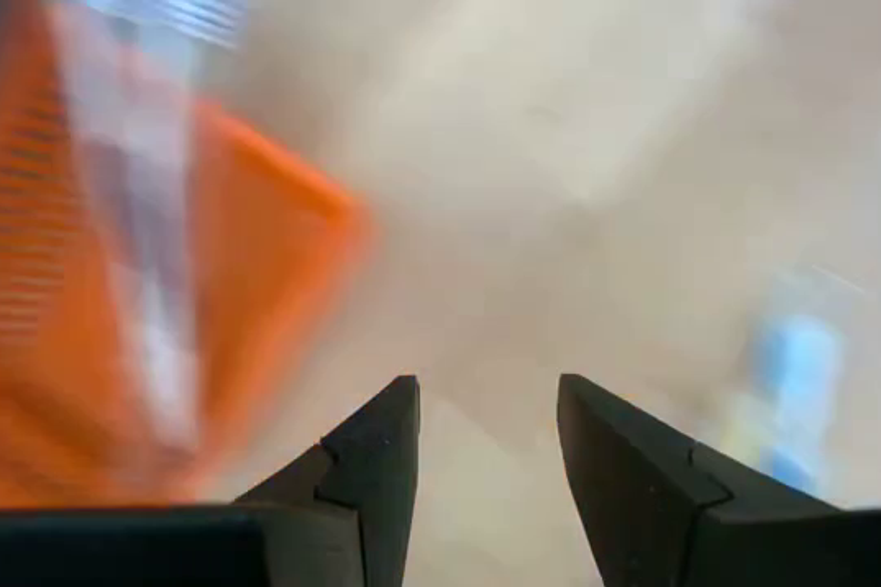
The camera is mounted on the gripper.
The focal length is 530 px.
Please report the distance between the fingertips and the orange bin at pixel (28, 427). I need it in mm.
185
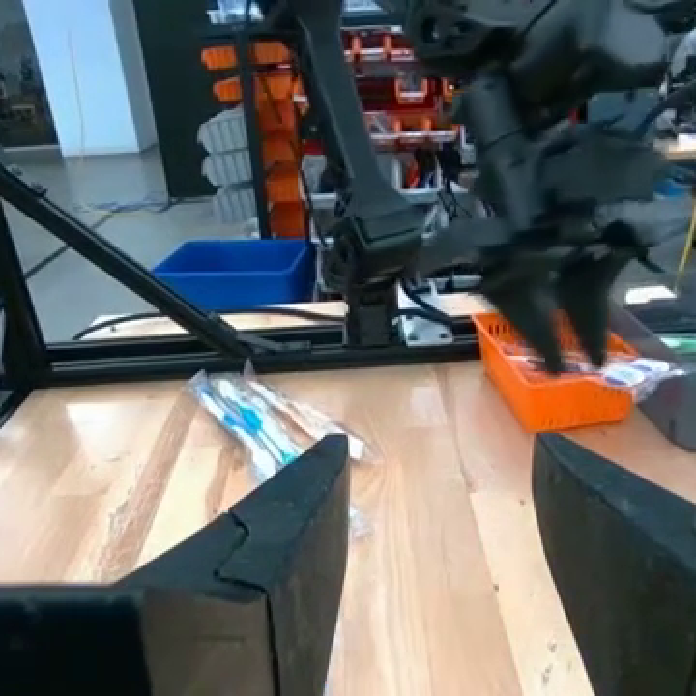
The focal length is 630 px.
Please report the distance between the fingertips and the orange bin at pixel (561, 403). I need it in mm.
426
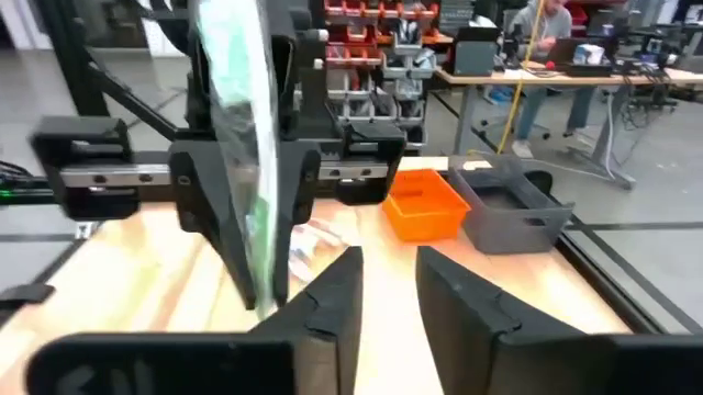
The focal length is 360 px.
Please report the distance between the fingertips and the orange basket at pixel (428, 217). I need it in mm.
429
